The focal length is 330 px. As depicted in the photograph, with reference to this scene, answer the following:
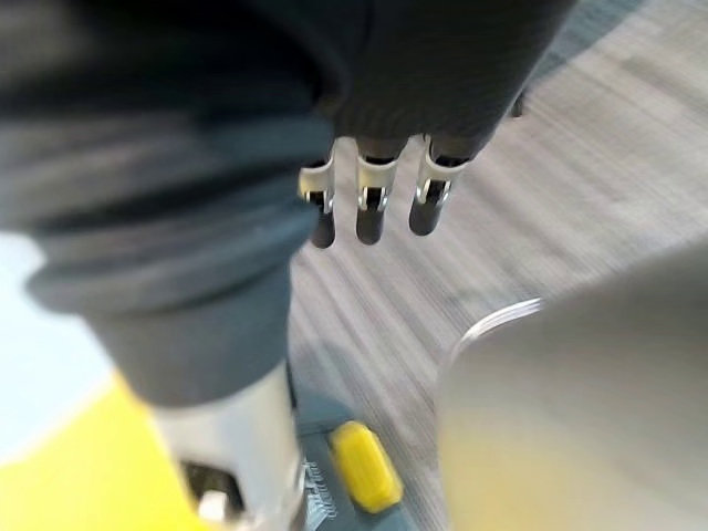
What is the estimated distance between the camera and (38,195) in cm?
4.2

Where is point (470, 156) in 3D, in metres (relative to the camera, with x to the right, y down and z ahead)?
(0.039, -0.038, 0.103)

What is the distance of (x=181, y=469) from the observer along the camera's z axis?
65 millimetres

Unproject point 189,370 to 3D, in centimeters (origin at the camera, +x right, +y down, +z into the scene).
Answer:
(-2.6, 1.5, 5.6)

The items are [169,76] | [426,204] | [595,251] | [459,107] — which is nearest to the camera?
[169,76]

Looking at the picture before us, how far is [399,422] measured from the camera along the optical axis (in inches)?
22.37

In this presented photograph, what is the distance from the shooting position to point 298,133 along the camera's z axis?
0.165 ft

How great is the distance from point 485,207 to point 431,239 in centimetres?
11.1

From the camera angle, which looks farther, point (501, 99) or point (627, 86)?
point (627, 86)

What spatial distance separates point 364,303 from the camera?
66.8cm

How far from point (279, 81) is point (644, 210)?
662 mm

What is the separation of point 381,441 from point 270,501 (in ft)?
1.819

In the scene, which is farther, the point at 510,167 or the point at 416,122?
the point at 510,167

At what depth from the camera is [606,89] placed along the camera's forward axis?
0.587m

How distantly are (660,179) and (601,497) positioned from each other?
0.587 meters

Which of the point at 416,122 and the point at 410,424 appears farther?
the point at 410,424

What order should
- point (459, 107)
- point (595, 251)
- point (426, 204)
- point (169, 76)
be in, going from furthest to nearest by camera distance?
point (595, 251) > point (426, 204) > point (459, 107) > point (169, 76)

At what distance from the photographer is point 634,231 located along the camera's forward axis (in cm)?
50.4

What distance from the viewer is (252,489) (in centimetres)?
6.9

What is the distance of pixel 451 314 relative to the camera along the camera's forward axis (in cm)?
58.6

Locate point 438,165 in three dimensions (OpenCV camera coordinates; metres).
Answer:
(0.036, -0.043, 0.127)

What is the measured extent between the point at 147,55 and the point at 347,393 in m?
0.639
